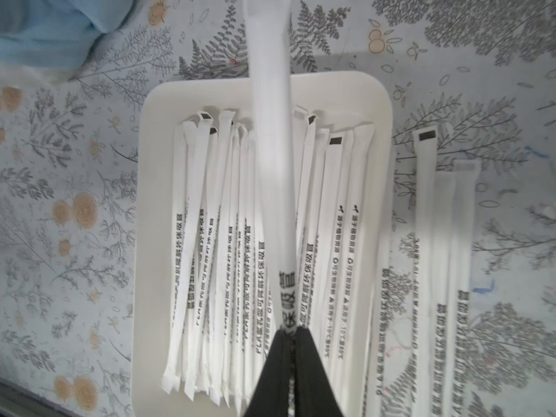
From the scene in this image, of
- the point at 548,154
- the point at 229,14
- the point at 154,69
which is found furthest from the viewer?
the point at 154,69

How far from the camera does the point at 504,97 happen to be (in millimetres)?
142

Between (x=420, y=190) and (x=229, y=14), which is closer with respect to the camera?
(x=420, y=190)

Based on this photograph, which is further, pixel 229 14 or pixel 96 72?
pixel 96 72

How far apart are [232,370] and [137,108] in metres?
0.254

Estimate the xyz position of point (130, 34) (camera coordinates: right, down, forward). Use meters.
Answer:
(-0.149, -0.164, 0.246)

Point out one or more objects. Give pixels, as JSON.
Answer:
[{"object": "single straw", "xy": [271, 151]}]

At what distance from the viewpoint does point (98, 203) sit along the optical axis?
0.271 m

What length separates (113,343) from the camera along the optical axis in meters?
0.273

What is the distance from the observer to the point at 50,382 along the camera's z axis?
1.029 feet

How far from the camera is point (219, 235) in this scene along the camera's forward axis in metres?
0.211

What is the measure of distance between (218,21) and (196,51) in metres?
0.031

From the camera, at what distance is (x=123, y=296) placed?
0.265 meters

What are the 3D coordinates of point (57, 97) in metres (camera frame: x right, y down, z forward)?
(-0.253, -0.120, 0.287)

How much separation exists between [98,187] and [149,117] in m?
0.127

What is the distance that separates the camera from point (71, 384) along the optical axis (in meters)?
0.300

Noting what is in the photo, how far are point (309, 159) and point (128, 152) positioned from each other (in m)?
0.196

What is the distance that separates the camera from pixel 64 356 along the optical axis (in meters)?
0.302
